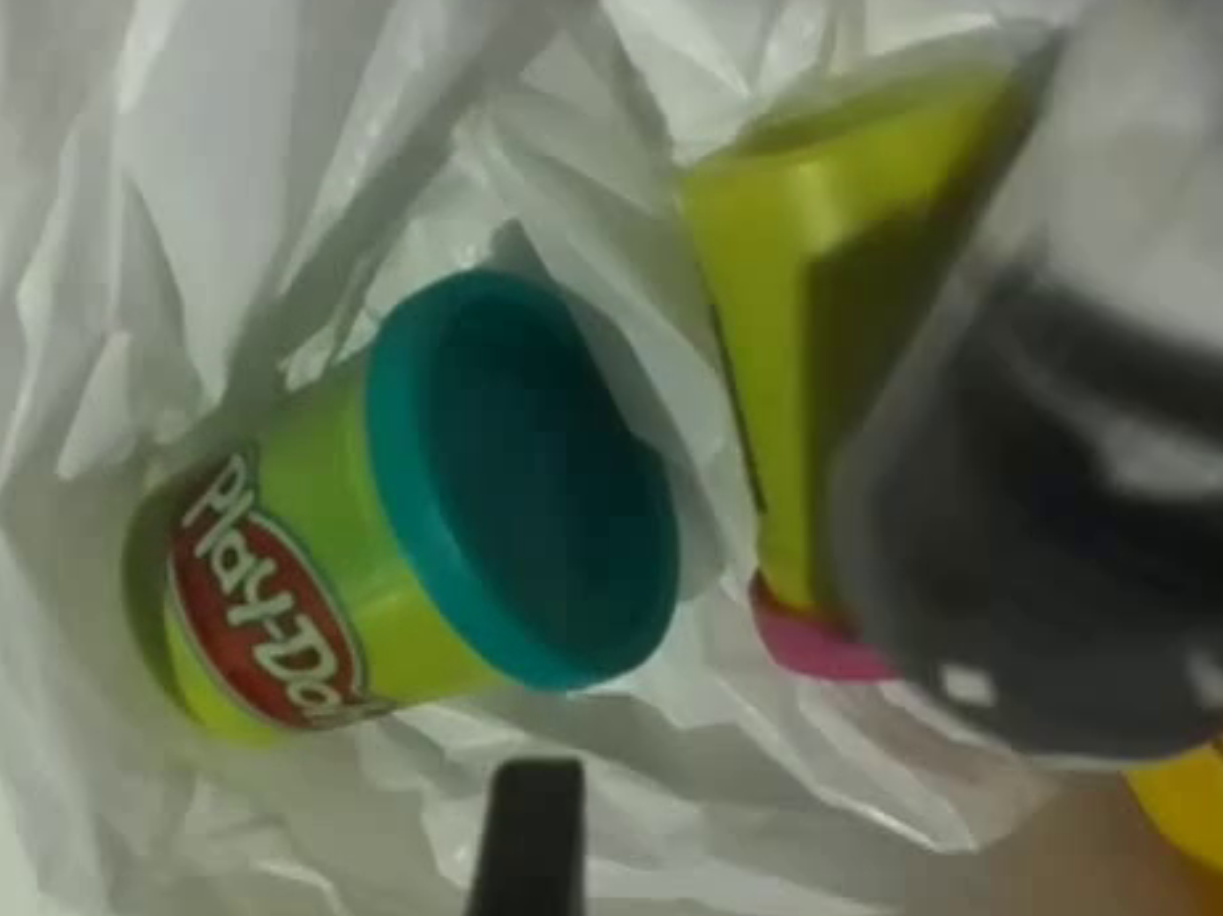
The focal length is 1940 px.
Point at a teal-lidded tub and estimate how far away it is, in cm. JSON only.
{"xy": [401, 528], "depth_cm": 20.7}
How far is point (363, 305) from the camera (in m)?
0.23
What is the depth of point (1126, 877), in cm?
23.7
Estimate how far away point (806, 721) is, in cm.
24.8
